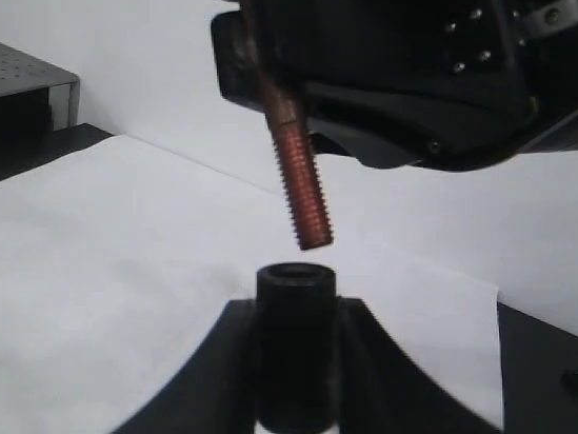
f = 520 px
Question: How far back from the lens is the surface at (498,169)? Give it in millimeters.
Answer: 590 mm

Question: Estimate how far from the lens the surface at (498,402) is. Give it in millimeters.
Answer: 504 mm

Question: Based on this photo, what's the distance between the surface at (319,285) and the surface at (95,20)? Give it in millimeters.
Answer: 696 mm

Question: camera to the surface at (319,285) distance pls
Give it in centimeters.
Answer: 11 cm

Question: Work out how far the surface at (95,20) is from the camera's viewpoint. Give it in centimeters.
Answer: 69 cm

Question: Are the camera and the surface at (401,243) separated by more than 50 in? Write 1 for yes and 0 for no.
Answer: 0

